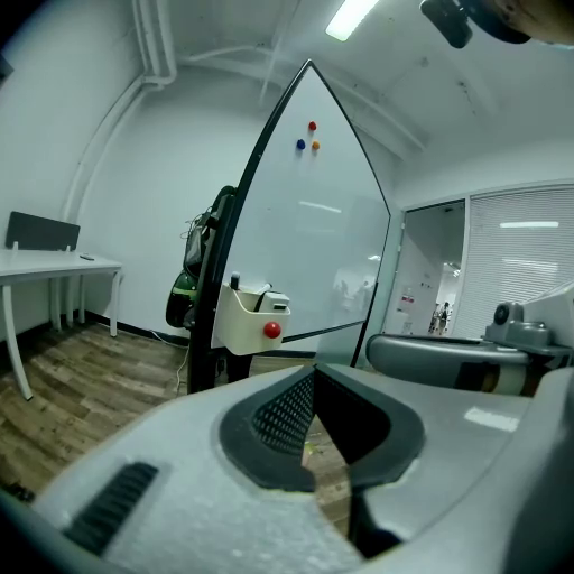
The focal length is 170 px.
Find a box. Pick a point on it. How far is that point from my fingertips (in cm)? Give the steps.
Where the fingertips would meet: pixel (319, 362), depth ≈ 11.0 cm
Box: pixel (246, 320), depth ≈ 26.4 cm
Forward = object depth - fingertip depth = 26.4 - 11.0 = 15.4 cm
Right of the fingertips ≈ -10.9 cm
Down from the fingertips ≈ 0.5 cm
Straight-line distance = √(forward² + right² + down²) = √(15.4² + (-10.9)² + 0.5²) = 18.9 cm
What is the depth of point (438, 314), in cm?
233.0
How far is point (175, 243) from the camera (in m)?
1.39
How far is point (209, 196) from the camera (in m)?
1.44
